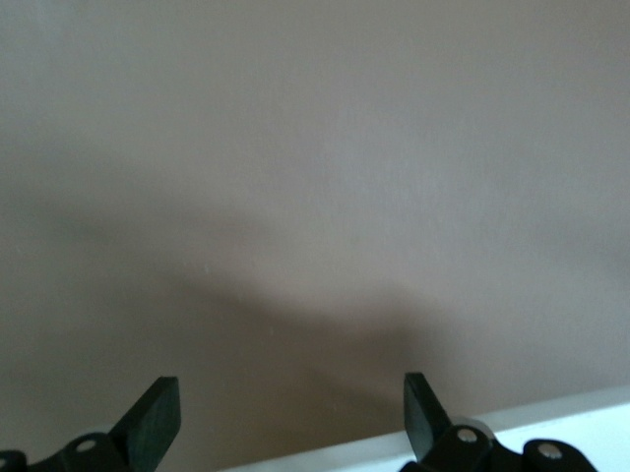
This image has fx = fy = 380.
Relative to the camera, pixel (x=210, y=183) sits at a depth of 25.6 cm.
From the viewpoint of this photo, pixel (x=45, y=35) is 23.2 cm away.
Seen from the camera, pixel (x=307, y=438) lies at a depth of 28.8 cm.
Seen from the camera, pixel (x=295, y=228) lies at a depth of 26.7 cm.
